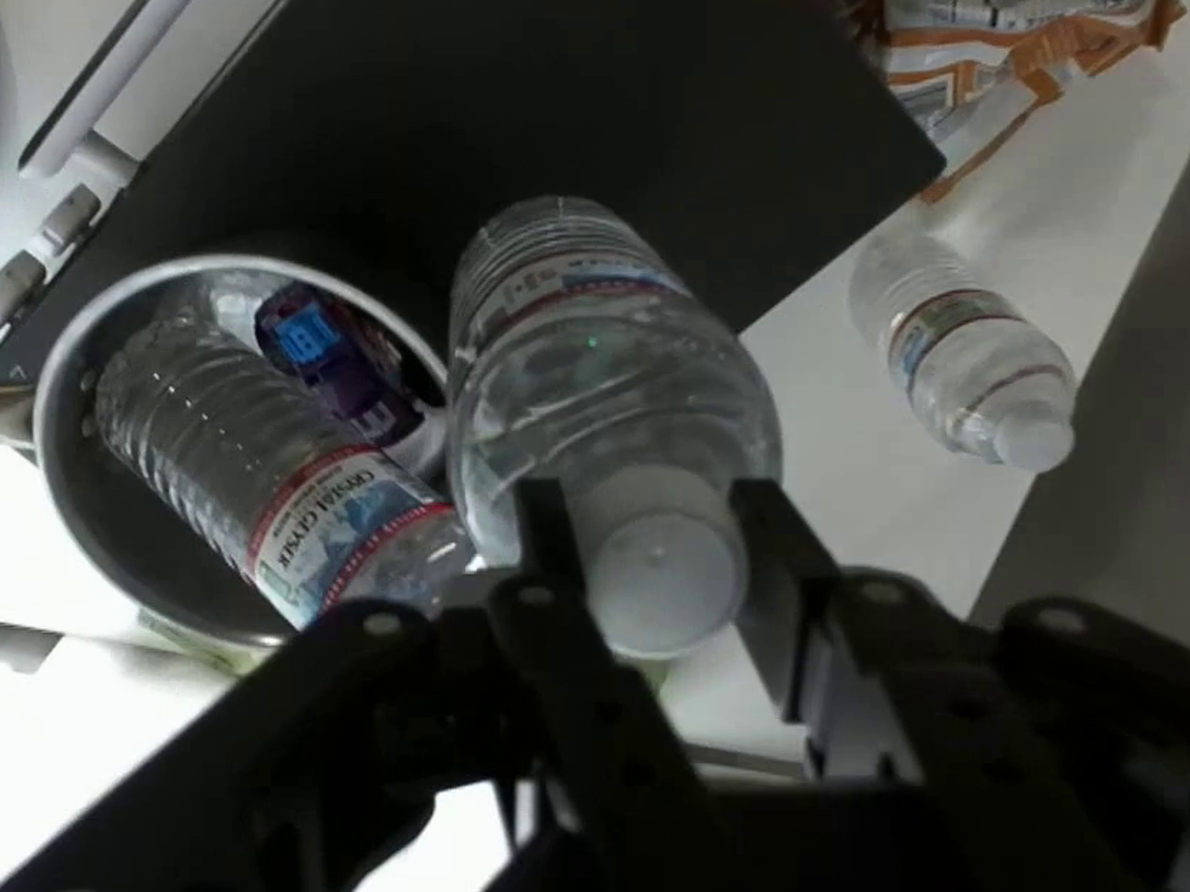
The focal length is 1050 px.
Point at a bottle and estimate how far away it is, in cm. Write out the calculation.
Position in the image: (311, 511)
Endpoints: (217, 551), (327, 415)
Size in pixels = sqrt((327 - 217)^2 + (551 - 415)^2) = 175 px
Actual size: about 5.7 cm
Distance = focal length * actual size / size in pixels = 1050 * 5.7 / 175 = 34.2 cm
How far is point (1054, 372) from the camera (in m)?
0.429
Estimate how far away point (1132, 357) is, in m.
1.235
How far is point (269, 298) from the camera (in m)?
0.361
